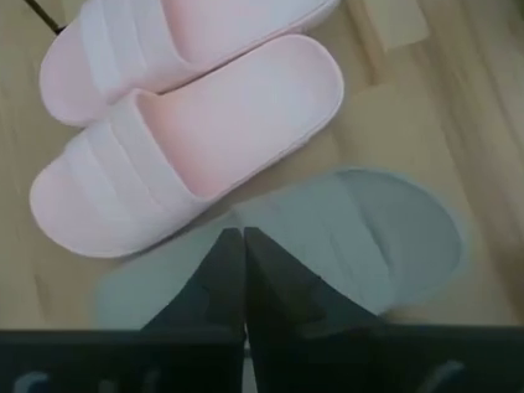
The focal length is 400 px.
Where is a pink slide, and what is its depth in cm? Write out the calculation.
Location: (180, 144)
Opposite edges: (47, 234), (323, 47)
Size in the image = √((323 − 47)² + (234 − 47)²) = 333 px
Actual size ≈ 24.9 cm
Depth = focal length × actual size ÷ size in the image = 400 × 24.9 ÷ 333 = 29.9 cm
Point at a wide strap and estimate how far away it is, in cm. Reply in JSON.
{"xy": [136, 60], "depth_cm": 28.9}
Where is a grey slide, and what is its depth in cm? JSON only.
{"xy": [356, 221], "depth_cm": 25.1}
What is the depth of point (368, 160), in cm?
34.5
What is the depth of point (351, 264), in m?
0.245
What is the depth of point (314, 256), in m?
0.245
